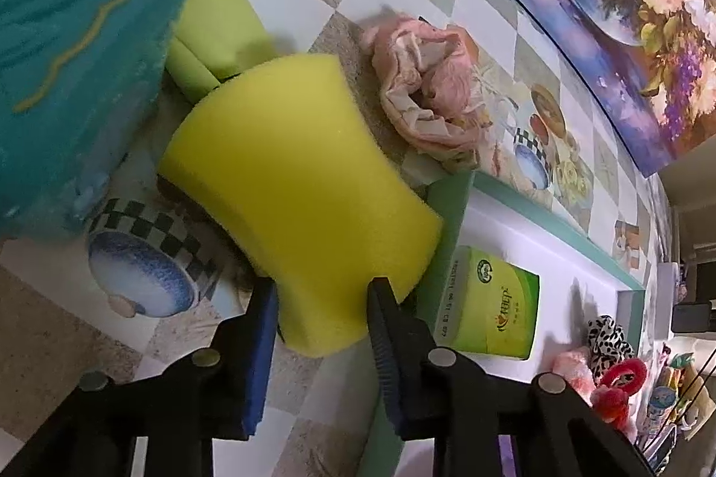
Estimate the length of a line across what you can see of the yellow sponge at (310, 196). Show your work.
Physical size ≈ 6.2 cm
Edges: (240, 249), (379, 146)
Size in the image = √((379 − 240)² + (249 − 146)²) = 173 px
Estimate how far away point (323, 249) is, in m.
0.120
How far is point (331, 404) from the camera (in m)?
0.138
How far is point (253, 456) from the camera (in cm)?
11.9
